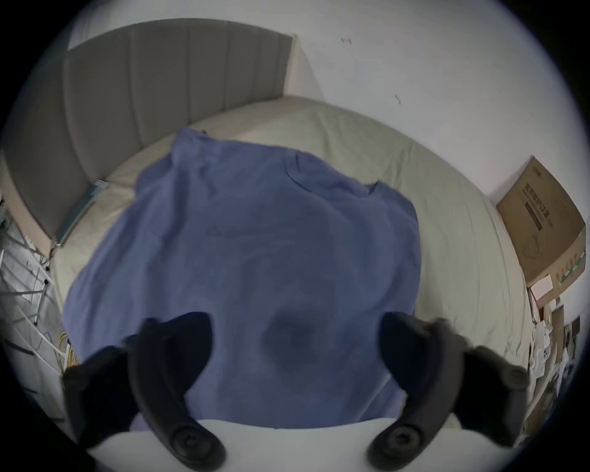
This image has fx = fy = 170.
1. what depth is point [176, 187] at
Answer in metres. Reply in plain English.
The range from the camera to point [176, 187] is 0.199 m.
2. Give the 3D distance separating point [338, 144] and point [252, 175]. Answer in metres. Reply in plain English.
The Euclidean distance from point [338, 144] to point [252, 175] measures 0.258 m.
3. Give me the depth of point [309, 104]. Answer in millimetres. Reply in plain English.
Point [309, 104] has a depth from the camera of 627 mm.
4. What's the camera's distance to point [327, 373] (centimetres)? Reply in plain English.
The range from the camera to point [327, 373] is 12.3 cm.
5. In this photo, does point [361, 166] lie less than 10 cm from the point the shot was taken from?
No
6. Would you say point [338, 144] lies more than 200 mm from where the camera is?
Yes
